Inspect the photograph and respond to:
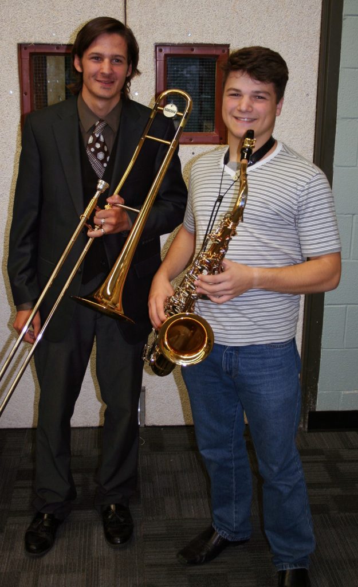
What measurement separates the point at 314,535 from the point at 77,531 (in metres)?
0.97

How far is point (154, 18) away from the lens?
276 cm

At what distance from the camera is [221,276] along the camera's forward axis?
64.6 inches

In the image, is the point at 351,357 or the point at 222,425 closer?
the point at 222,425

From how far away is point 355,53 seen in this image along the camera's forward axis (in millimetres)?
2797

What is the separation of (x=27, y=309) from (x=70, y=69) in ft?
4.34

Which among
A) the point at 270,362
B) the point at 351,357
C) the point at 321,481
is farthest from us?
the point at 351,357

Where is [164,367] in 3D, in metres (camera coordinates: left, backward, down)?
(0.05, -2.08, 0.27)

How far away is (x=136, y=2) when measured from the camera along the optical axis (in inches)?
108

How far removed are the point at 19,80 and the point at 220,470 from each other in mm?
2061

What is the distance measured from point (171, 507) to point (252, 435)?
0.80m

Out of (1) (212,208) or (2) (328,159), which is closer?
(1) (212,208)

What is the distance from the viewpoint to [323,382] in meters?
3.21

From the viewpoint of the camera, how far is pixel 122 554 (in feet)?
7.32

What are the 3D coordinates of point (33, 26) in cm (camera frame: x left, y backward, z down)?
(70, -273, -129)

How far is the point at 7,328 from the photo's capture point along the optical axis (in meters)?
3.09

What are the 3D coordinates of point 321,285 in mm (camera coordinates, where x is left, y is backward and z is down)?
(-433, -1723, -25)

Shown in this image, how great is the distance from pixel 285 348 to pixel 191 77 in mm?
1663

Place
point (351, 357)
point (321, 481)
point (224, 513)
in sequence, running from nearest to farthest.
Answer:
point (224, 513) < point (321, 481) < point (351, 357)

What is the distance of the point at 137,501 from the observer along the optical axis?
2566 millimetres

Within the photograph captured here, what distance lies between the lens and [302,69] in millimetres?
2840

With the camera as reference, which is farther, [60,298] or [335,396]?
[335,396]

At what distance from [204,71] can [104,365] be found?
159 cm
